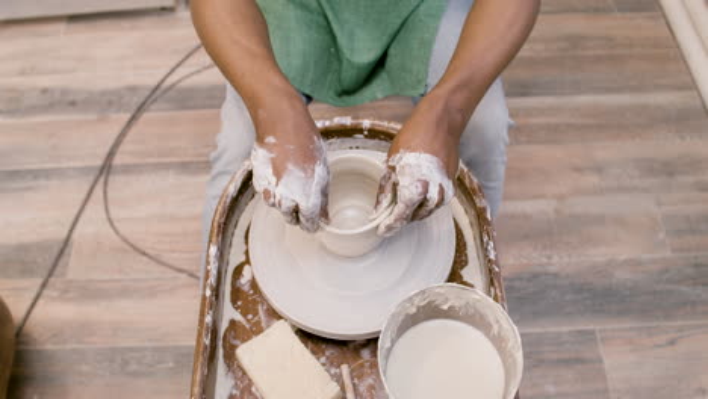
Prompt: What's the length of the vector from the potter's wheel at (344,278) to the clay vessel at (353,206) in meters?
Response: Estimated: 0.119 metres.

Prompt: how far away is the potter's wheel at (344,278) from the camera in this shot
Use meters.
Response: The potter's wheel at (344,278) sits about 1.129 metres away.

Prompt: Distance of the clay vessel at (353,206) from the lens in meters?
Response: Depth: 1.190 metres.

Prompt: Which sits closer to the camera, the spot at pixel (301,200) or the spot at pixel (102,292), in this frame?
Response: The spot at pixel (301,200) is closer to the camera.

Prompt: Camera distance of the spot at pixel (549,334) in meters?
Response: Looks like 1.650 metres.

